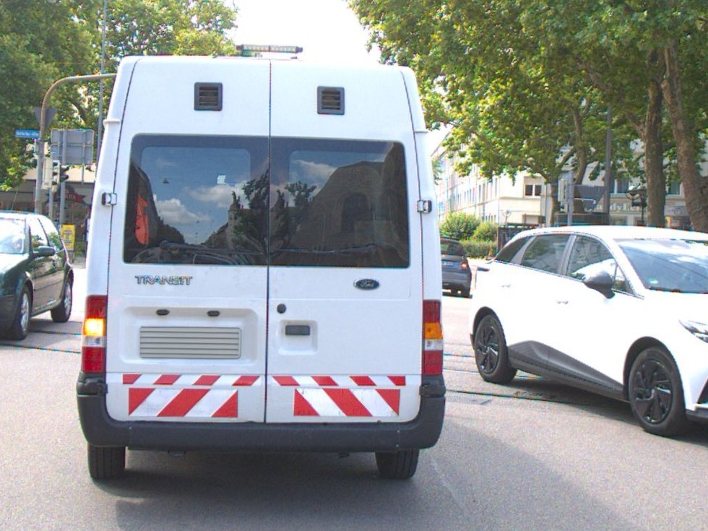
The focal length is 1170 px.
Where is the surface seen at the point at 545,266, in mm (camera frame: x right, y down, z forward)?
(1880, 11, 11494)

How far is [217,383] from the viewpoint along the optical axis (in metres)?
5.82

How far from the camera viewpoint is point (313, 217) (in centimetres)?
846

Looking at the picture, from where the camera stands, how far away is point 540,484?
6.96 metres

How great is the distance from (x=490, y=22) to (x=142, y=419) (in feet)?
98.9

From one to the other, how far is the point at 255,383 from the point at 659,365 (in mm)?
4137

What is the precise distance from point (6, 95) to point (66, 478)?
4613cm

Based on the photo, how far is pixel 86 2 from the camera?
52514 mm

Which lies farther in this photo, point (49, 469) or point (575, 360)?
point (575, 360)

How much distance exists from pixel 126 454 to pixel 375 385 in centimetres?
133

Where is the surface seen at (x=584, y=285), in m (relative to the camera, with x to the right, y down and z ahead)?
(1.90, 0.15, 9.72)

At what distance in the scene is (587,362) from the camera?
386 inches

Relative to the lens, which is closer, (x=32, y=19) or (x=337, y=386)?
(x=337, y=386)

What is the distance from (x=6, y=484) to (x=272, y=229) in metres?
3.00

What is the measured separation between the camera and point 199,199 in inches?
324

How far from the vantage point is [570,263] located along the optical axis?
1185 cm

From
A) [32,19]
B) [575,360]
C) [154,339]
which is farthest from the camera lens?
[32,19]

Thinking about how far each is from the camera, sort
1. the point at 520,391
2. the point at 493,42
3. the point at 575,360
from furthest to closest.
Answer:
the point at 493,42
the point at 520,391
the point at 575,360

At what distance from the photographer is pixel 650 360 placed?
9.02 meters

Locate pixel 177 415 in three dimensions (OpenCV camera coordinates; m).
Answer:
(-0.89, 0.71, 5.86)

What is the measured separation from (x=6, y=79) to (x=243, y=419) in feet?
149

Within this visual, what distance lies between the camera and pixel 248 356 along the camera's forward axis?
19.4 ft

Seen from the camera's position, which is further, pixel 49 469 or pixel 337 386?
pixel 49 469
